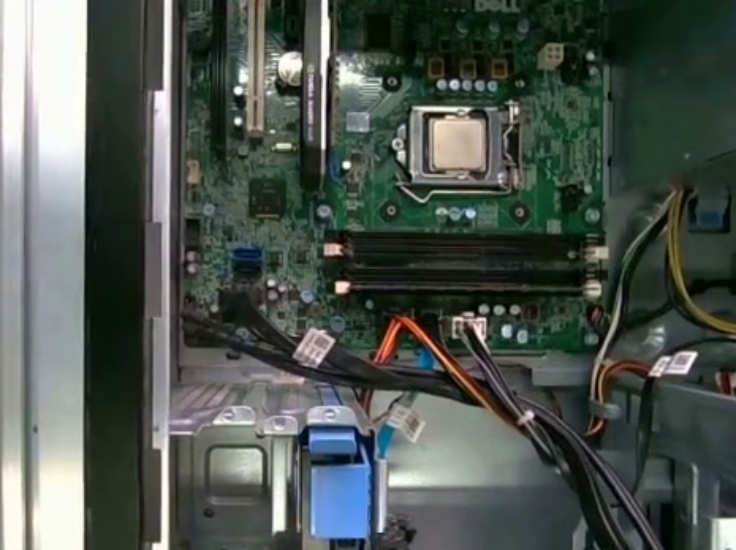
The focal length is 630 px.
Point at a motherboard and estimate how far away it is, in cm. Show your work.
Position in the image: (394, 103)
Edge pixels: (183, 134), (603, 141)
Apparent size = sqrt((603 - 183)**2 + (141 - 134)**2) = 420 px
Actual size ~ 24.4 cm
Distance = focal length * actual size / apparent size = 630 * 24.4 / 420 = 36.6 cm
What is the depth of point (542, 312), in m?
0.363
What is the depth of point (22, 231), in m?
0.377
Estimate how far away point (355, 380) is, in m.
0.305
